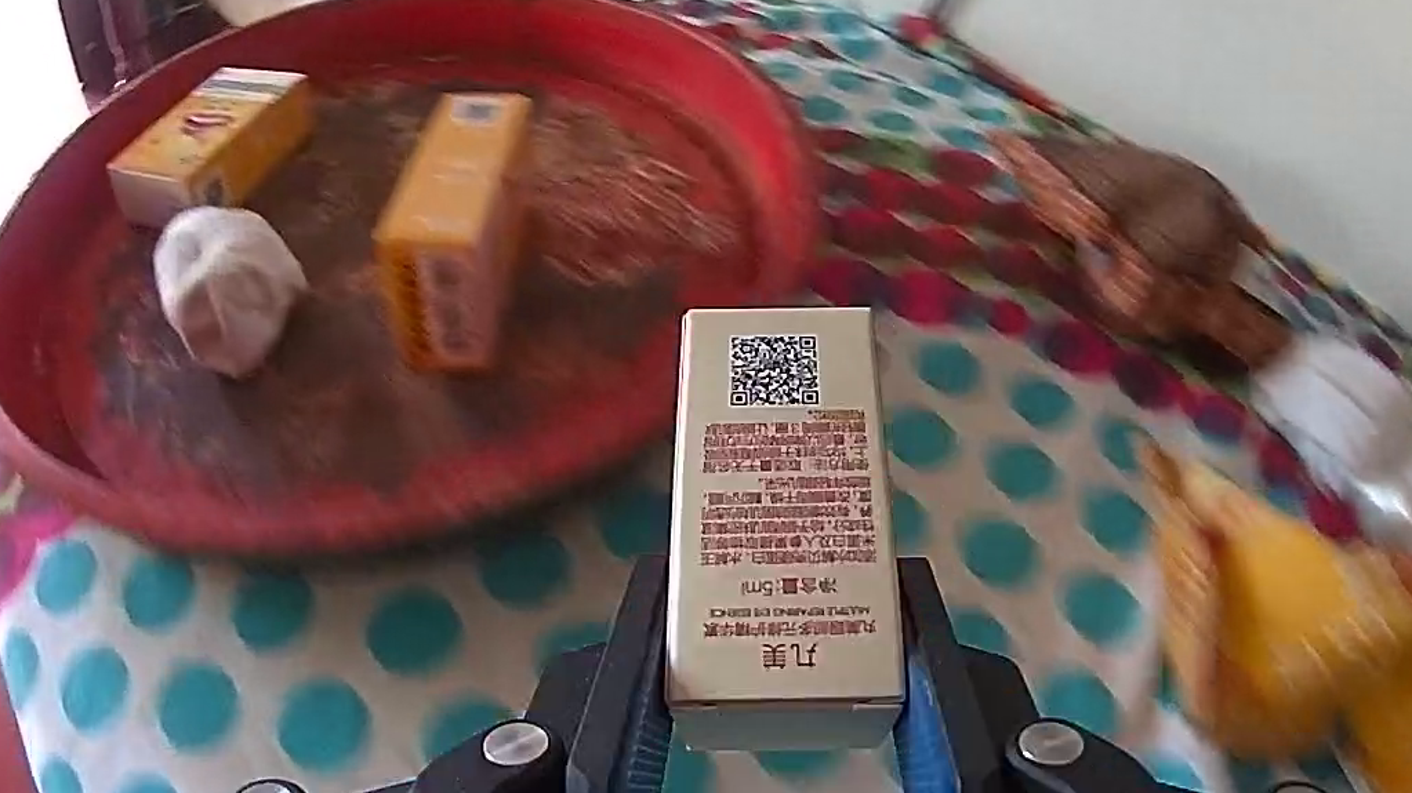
1. Wider than 2 inches? I mean the gold box.
No
2. Work out how far the yellow packet is from the camera's viewpoint. Use inches. Digits only.
6.3
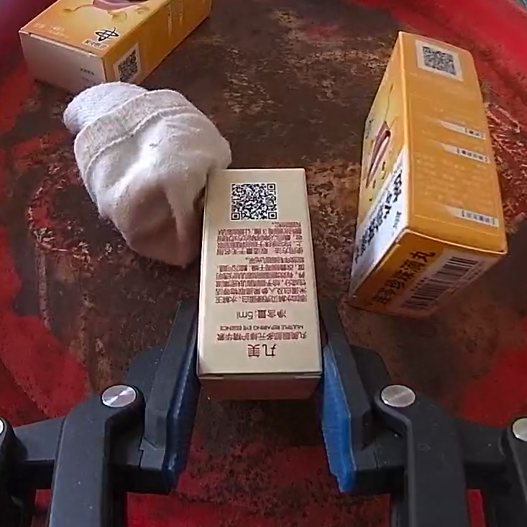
3. Wider than 0.6 inches? I mean the slim gold box at <258, 279>.
Yes
4. Work out how far the yellow box at <113, 18> is from the camera's viewpoint. Use inches. Digits only.
6.6
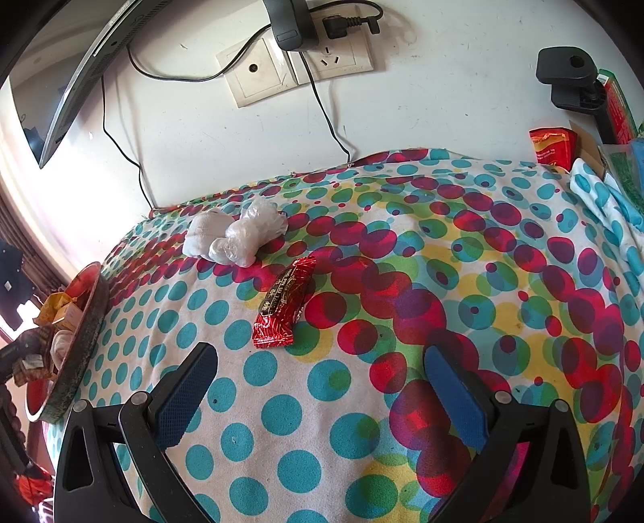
5. Wider than 2 inches? I mean the red candy bar.
No
6. Work out how far the red candy bar is from the camera's viewpoint. Use inches. Digits only.
5.9
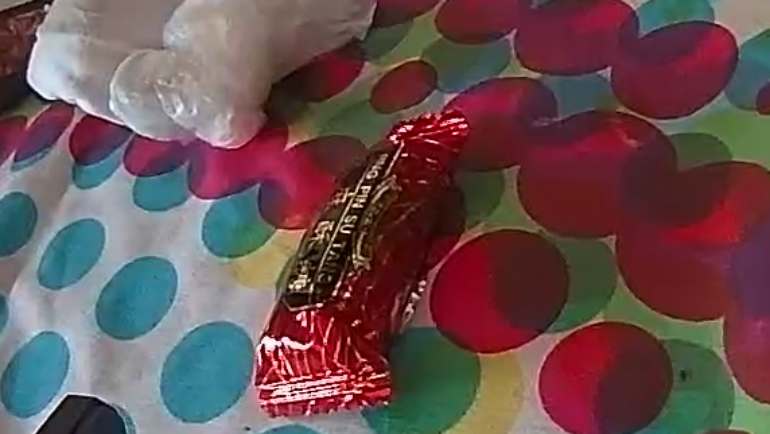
7. Work out how far the red candy bar is from the camera's viewpoint. Use inches. Digits only.
5.9
